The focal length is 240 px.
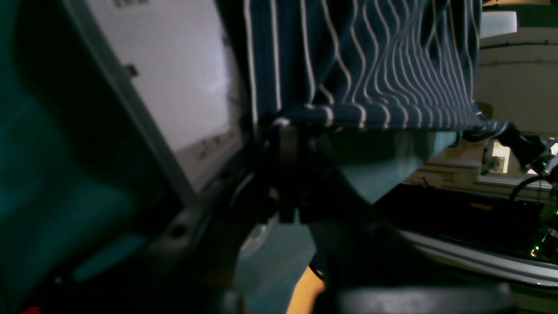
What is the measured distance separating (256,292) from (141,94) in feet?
0.423

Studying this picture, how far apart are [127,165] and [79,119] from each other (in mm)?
20

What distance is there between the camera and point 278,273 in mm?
162

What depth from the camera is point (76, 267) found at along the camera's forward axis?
0.078 metres

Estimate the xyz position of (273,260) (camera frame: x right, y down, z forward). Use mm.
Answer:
(-7, 66, 156)

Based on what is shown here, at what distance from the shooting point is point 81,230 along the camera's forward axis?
3.08 inches

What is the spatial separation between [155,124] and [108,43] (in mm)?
29

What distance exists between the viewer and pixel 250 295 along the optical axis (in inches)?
5.67

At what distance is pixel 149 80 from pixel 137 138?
2.2 centimetres

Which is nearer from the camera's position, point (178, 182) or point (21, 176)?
point (21, 176)

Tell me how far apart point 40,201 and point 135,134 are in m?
0.033

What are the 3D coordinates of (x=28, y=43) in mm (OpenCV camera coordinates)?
(-71, -32, 64)

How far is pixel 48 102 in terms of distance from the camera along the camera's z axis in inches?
2.70

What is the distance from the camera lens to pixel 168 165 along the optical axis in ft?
0.313

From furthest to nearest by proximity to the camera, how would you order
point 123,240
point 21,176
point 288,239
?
point 288,239 → point 123,240 → point 21,176

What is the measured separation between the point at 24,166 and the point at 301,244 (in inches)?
6.12

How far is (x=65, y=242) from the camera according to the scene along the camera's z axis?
7.5 cm

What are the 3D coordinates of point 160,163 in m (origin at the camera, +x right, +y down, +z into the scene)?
(-0.049, 0.001, 0.093)

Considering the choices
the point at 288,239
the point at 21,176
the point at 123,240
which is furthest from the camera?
the point at 288,239

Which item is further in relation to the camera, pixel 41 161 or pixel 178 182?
pixel 178 182

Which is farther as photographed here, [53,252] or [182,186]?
[182,186]

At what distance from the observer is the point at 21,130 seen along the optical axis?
0.065 metres

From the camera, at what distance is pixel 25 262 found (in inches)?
2.69
